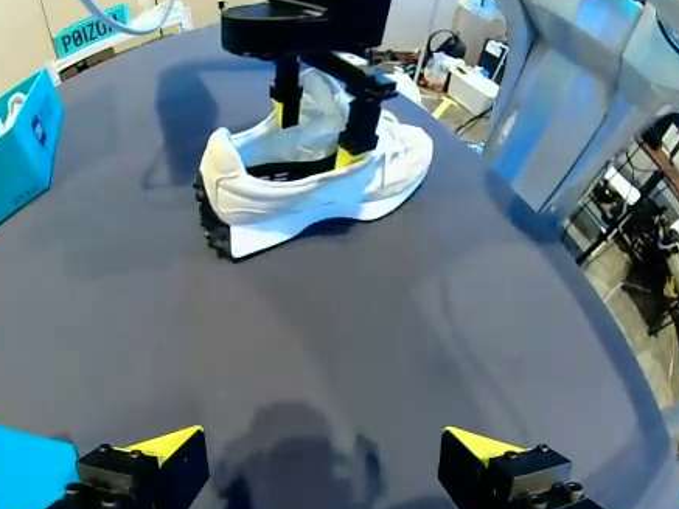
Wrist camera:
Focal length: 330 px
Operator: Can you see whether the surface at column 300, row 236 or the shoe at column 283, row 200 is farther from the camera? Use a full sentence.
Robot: When the surface at column 300, row 236 and the shoe at column 283, row 200 are compared by camera distance, the farther is the surface at column 300, row 236.
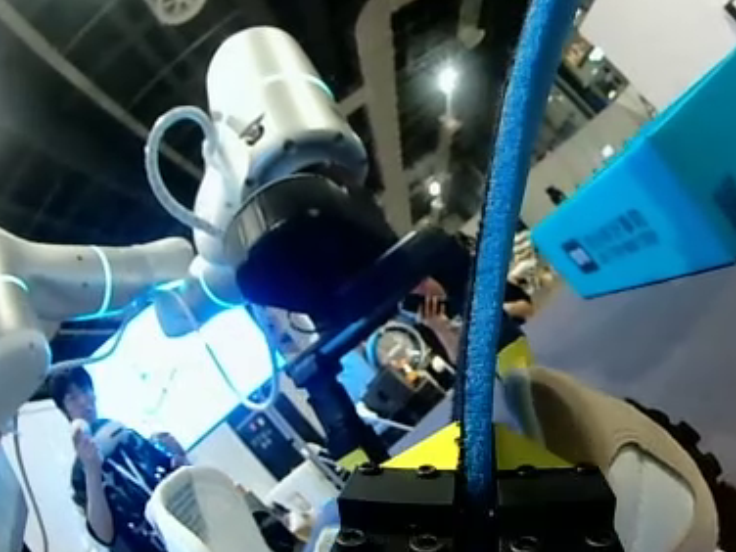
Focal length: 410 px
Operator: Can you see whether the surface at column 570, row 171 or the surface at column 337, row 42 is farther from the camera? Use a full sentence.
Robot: When the surface at column 570, row 171 and the surface at column 337, row 42 are compared by camera distance, the farther is the surface at column 570, row 171.
